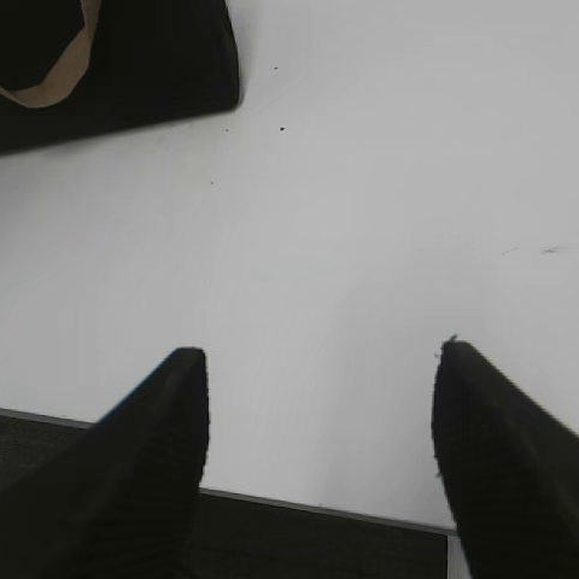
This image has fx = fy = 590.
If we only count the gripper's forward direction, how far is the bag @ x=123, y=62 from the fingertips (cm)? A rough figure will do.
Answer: 32 cm.
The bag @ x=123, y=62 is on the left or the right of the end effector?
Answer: Left.
